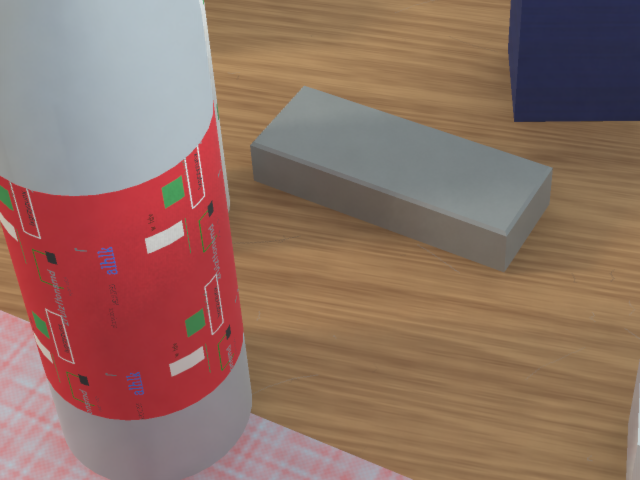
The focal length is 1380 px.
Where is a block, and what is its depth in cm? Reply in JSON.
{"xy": [403, 176], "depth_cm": 60.3}
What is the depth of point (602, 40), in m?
0.62
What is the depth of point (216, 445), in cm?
52.2
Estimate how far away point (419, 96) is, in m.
0.68
